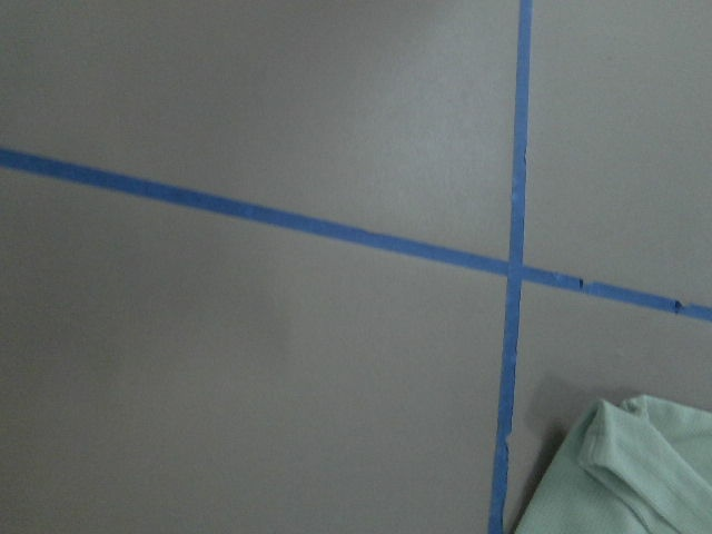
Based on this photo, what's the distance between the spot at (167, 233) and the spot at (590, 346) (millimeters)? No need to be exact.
It's about 258 millimeters.

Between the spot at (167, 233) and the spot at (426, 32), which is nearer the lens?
Going with the spot at (167, 233).

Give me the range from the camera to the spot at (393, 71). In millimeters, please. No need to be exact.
331 millimeters or so.

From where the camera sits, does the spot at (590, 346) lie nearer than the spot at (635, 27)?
yes

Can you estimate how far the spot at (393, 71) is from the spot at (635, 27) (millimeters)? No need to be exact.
216 millimeters or so.

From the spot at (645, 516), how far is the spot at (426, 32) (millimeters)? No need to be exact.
It's about 330 millimeters.

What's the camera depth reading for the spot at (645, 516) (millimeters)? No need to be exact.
301 millimeters or so.

